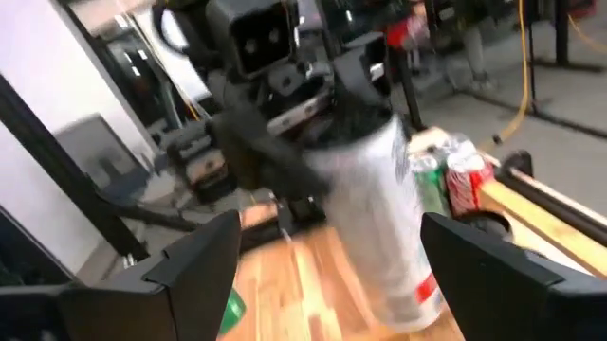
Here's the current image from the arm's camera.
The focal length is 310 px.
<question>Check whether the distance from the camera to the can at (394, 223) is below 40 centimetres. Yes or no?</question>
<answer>Yes</answer>
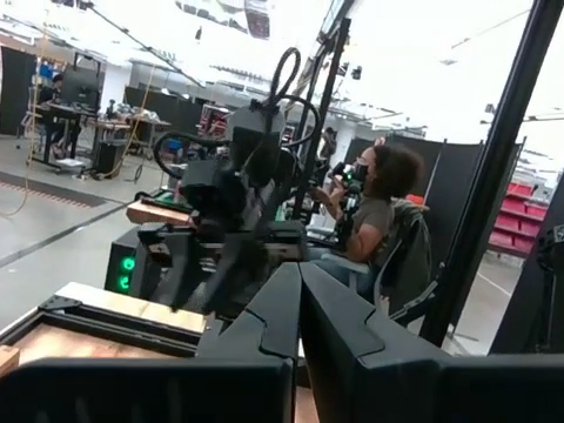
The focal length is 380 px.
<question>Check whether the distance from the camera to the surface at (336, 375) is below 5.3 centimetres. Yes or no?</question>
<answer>No</answer>
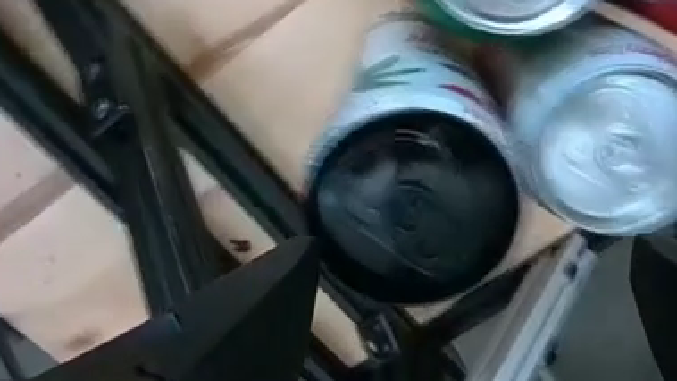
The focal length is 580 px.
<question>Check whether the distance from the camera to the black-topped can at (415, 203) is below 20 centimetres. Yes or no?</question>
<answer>Yes</answer>
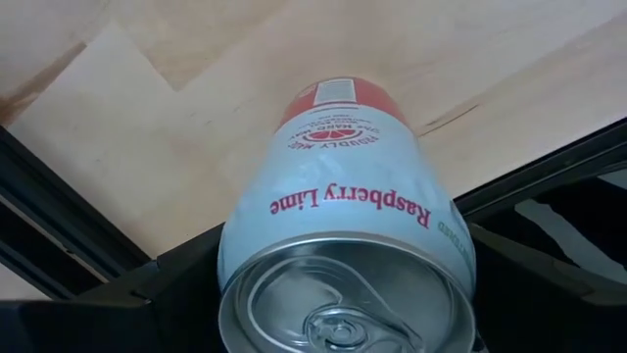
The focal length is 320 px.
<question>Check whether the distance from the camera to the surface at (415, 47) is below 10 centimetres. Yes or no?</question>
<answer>No</answer>
